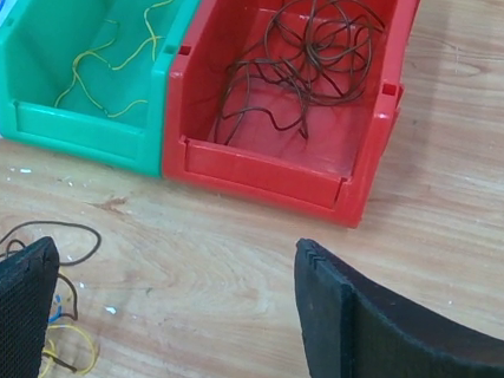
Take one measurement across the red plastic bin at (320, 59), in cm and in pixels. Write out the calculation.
True span: about 12.0 cm
Edge pixels: (191, 26), (401, 81)
Span in pixels = sqrt((401 - 191)^2 + (81 - 26)^2) = 217 px
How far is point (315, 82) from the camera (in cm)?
35.5
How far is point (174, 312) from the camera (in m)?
0.304
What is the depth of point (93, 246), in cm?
33.1
